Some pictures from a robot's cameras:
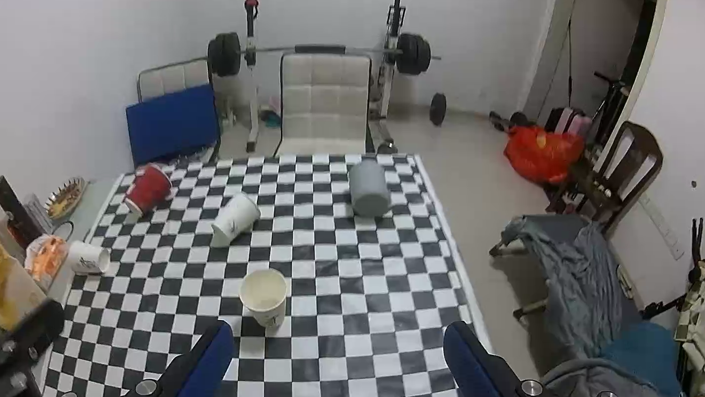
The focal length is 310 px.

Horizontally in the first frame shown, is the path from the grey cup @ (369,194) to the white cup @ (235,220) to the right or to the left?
left

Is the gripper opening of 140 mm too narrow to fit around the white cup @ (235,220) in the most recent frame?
no

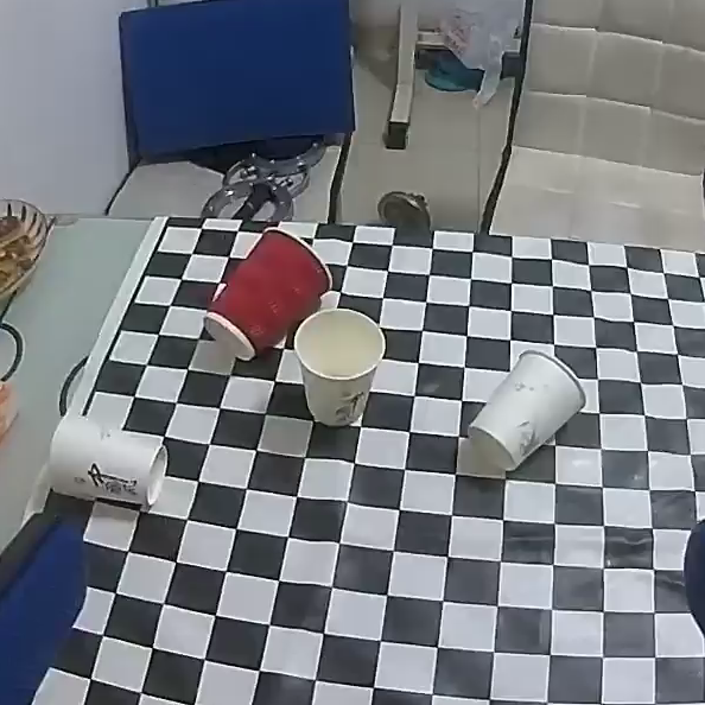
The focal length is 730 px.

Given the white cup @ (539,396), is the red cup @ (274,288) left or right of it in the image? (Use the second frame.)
left

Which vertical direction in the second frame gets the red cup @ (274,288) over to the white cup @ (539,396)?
down

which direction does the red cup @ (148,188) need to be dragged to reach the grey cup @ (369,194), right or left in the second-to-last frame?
right

